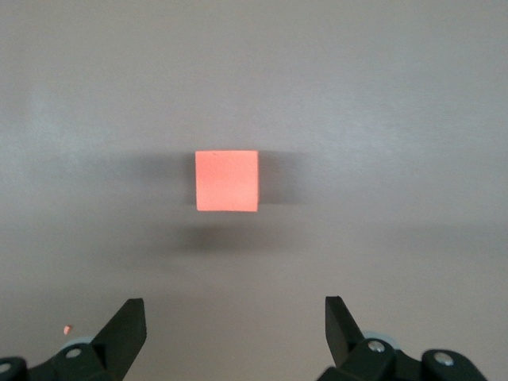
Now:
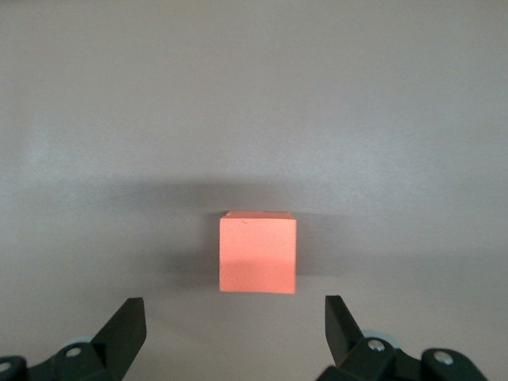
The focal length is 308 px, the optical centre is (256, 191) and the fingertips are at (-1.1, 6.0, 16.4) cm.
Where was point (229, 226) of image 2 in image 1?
[203, 157]
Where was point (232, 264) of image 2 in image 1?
[207, 188]
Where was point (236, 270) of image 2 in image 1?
[210, 193]
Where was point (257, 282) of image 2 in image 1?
[227, 203]
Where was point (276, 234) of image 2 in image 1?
[241, 163]
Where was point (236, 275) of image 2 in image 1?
[210, 196]
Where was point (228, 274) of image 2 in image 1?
[203, 196]
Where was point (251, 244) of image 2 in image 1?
[221, 171]
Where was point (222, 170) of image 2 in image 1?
[200, 115]
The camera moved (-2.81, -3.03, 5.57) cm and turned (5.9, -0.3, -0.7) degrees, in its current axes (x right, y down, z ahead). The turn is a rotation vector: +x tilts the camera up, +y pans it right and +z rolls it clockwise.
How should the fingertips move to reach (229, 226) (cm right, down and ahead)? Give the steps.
In image 1: (203, 157)
Lens distortion: small
Corrected for the turn = (203, 157) rotated by (-5.9, 0.3, 0.7) degrees = (205, 188)
Parallax in y = 188 - 226 = -38 px
Pixels from centre = 188 - 191 = -3 px
Depth = (focal length × move down - pixels from centre × move ahead) / parallax = (308 × (-3.03) - (-3) × 5.57) / (-38) = (-933.24 - (-16.71)) / (-38) = -916.53 / (-38) = 24.1 cm
Right of the camera = (x - centre x) × depth / focal length = (229 - 256) × 24.1 / 308 = -2.1 cm
Down from the camera = (y - centre y) × depth / focal length = (226 - 191) × 24.1 / 308 = 2.7 cm
Offset = (right, down, depth) - fingertips = (-2.1, 2.7, 24.1) - (-1.1, 6.0, 16.4) = (-1.0, -3.3, 7.7) cm
Would closing now pinch that exact spot? no
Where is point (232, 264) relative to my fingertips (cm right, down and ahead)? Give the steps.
In image 1: (207, 188)
Lens distortion: small
Corrected for the turn = (207, 188) rotated by (-5.9, 0.3, 0.7) degrees = (208, 219)
Parallax in y = 219 - 264 = -45 px
Pixels from centre = 219 - 191 = 28 px
Depth = (focal length × move down - pixels from centre × move ahead) / parallax = (308 × (-3.03) - 28 × 5.57) / (-45) = (-933.24 - 155.96) / (-45) = -1089.2 / (-45) = 24.2 cm
Right of the camera = (x - centre x) × depth / focal length = (232 - 256) × 24.2 / 308 = -1.9 cm
Down from the camera = (y - centre y) × depth / focal length = (264 - 191) × 24.2 / 308 = 5.7 cm
Offset = (right, down, depth) - fingertips = (-1.9, 5.7, 24.2) - (-1.1, 6.0, 16.4) = (-0.8, -0.3, 7.8) cm
Would closing now pinch that exact spot? no
